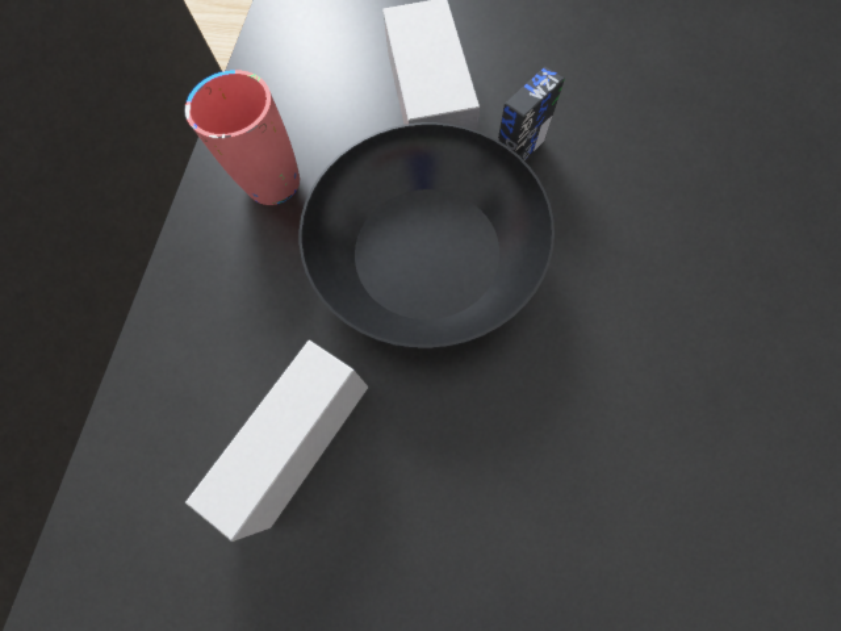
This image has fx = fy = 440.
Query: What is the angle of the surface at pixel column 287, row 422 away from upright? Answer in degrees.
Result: 90
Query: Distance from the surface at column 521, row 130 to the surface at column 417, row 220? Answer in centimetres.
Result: 9.4
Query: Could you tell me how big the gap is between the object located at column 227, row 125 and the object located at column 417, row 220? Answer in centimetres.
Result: 3.3
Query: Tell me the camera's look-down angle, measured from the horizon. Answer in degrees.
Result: 71
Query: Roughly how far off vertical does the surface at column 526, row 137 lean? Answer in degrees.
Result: 0
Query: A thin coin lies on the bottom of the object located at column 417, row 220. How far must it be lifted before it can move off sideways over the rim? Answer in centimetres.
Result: 3.7
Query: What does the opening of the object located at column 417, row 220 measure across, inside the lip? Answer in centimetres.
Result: 16.1
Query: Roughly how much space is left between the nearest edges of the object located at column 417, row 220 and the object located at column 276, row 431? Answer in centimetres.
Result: 2.1
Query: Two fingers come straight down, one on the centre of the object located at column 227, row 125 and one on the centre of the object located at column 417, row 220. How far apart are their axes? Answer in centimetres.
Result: 14.1
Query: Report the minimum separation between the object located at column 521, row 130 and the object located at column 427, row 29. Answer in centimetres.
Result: 2.1
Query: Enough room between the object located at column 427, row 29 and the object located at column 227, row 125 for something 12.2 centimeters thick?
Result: no
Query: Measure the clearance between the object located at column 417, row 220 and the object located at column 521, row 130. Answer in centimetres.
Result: 1.4
